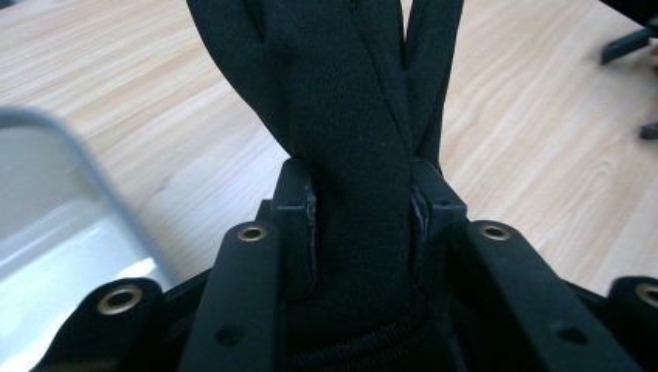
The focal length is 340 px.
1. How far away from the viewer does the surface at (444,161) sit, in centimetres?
Close to 29 centimetres.
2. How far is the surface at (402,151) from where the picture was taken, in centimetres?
9 centimetres.
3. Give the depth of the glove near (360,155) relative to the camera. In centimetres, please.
It's 9 centimetres away.
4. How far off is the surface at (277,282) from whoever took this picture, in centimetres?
Its depth is about 6 centimetres.
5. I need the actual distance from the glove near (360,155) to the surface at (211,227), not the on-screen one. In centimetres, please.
I'd say 18 centimetres.
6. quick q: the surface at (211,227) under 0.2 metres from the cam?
No.
